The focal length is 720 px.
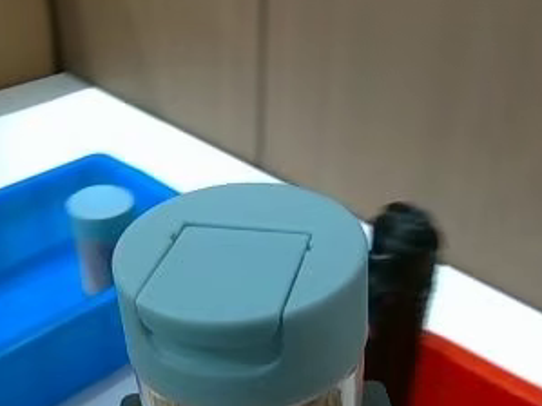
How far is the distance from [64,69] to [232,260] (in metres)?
0.913

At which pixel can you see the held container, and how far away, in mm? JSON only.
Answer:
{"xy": [241, 381], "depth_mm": 115}

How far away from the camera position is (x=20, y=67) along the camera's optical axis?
36.49 inches

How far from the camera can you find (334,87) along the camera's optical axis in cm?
64.6

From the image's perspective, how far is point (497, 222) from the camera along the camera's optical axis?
0.576 meters

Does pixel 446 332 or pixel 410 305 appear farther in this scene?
pixel 446 332

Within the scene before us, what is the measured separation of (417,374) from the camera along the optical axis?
419 millimetres

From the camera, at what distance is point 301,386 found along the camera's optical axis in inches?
4.69

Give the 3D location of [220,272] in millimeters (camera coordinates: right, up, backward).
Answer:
(-9, -12, -122)

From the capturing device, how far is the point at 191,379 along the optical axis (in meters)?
0.116

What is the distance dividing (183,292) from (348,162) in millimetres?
559

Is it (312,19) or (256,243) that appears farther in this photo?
(312,19)

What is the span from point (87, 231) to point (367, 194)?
0.268 m

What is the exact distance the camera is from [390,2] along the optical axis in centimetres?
57.3

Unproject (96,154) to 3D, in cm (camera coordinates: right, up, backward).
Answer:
(-15.2, 4.2, -61.8)

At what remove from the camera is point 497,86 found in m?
0.533

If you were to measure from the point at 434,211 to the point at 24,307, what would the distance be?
1.136 ft

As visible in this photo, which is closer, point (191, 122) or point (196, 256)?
point (196, 256)
